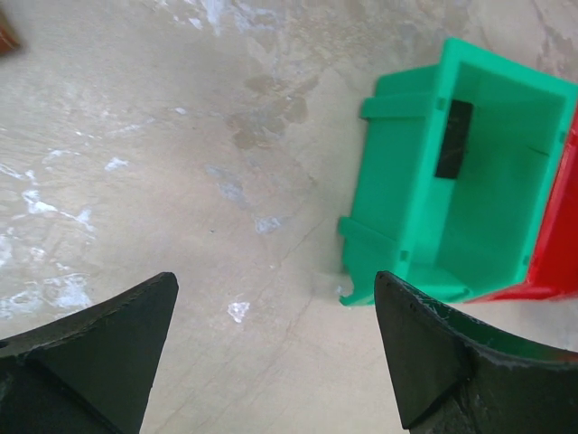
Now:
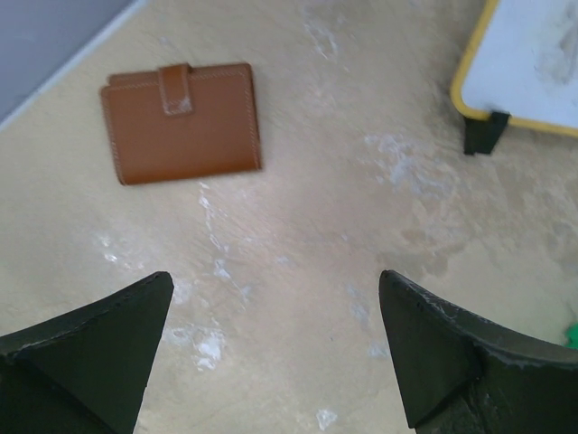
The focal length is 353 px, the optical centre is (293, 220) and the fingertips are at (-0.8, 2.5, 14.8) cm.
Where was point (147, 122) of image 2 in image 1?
out of view
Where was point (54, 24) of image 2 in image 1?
out of view
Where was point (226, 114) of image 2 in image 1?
out of view
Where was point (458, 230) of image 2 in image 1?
[306, 62]
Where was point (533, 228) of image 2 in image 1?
[381, 38]
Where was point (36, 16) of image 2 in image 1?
out of view
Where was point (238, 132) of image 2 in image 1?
out of view
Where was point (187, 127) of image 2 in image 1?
out of view
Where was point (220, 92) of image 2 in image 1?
out of view
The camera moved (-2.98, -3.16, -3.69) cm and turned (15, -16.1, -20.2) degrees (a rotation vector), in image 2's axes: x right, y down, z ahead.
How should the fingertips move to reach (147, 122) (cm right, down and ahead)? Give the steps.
In image 1: out of view, so can't triangulate
Estimated depth ≈ 24.4 cm
Right of the camera = (x - centre x) × depth / focal length = (147 - 293) × 24.4 / 353 = -10.1 cm
Down from the camera = (y - centre y) × depth / focal length = (122 - 220) × 24.4 / 353 = -6.8 cm
From the fingertips = (right, down, depth) - fingertips = (-10.1, -6.8, 24.4) - (-0.8, 2.5, 14.8) = (-9.3, -9.3, 9.6) cm
Between the fingers? no
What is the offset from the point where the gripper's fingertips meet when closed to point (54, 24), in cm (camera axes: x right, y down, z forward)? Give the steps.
In image 1: out of view, so can't triangulate
Estimated depth ≈ 25.6 cm
Right of the camera ≈ -17.6 cm
Down from the camera ≈ -14.4 cm
From the fingertips = (right, down, depth) - fingertips = (-17.6, -14.4, 25.6) - (-0.8, 2.5, 14.8) = (-16.8, -16.9, 10.8) cm
Between the fingers? no
